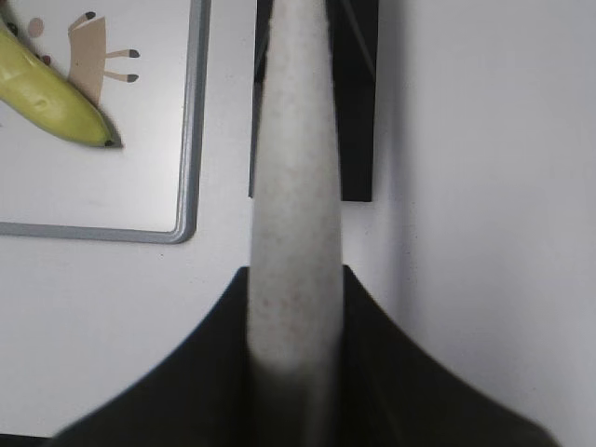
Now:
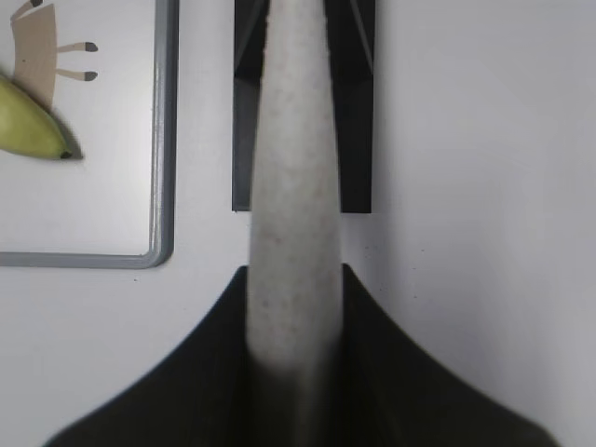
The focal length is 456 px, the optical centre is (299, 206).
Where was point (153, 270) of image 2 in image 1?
[177, 246]
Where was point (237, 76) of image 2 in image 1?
[256, 81]
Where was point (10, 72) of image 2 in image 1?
[66, 73]
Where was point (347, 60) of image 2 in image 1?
[350, 65]
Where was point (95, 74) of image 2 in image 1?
[136, 77]
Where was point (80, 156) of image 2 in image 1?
[121, 146]
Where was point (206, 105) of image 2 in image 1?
[229, 105]
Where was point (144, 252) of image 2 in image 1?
[171, 229]
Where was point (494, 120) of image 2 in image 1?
[482, 123]
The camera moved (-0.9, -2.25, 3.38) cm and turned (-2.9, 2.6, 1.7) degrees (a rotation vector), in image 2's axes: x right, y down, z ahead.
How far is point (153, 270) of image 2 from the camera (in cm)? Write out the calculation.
Same point in image 1: (177, 246)
Lens distortion: small
Without the rotation = (177, 246) rotated by (2.9, -2.6, -1.7) degrees = (156, 227)
Disparity in y = 227 − 270 = -43 px
Pixels from centre = 227 − 206 = 21 px
Depth = (focal length × move down − pixels from centre × move ahead) ÷ disparity = (456 × (-2.25) − 21 × 3.38) ÷ (-43) = (-1026 − 70.98) ÷ (-43) = -1096.98 ÷ (-43) = 25.5 cm
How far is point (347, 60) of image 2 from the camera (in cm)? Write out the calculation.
Same point in image 1: (350, 65)
Lens distortion: small
Without the rotation = (350, 65) rotated by (2.9, -2.6, -1.7) degrees = (325, 39)
Disparity in x = 325 − 347 = -22 px
Pixels from centre = 325 − 299 = 26 px
Depth = (focal length × move right − pixels from centre × move ahead) ÷ disparity = (456 × (-0.9) − 26 × 3.38) ÷ (-22) = (-410.4 − 87.88) ÷ (-22) = -498.28 ÷ (-22) = 22.6 cm
